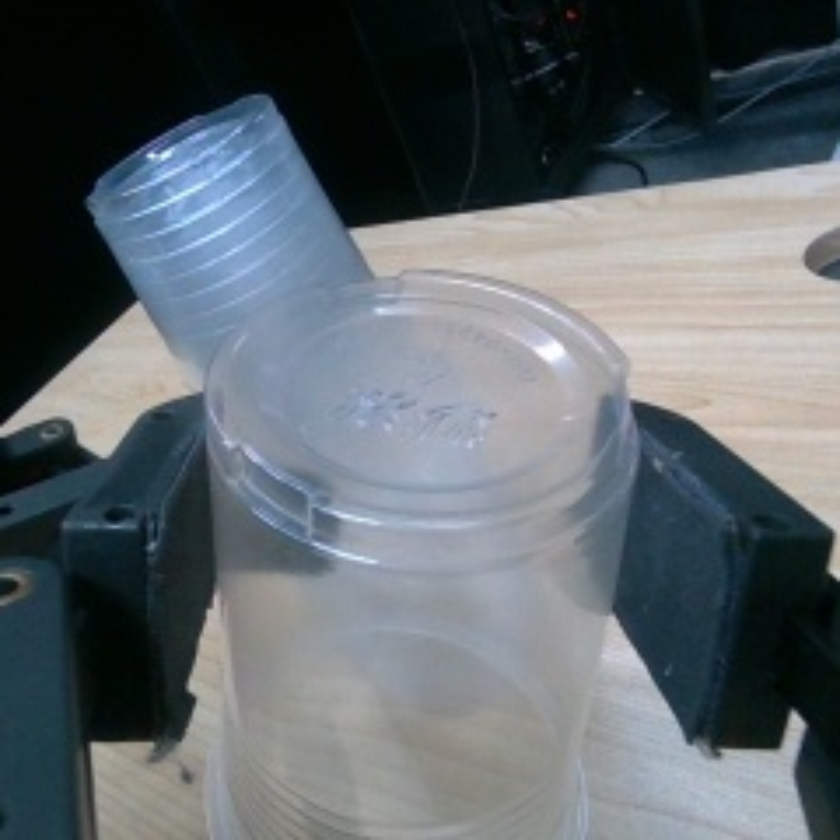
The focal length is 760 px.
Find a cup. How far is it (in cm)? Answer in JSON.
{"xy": [421, 432], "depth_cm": 8.1}
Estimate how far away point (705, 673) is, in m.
0.076
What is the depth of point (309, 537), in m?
0.075
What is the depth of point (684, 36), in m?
1.480
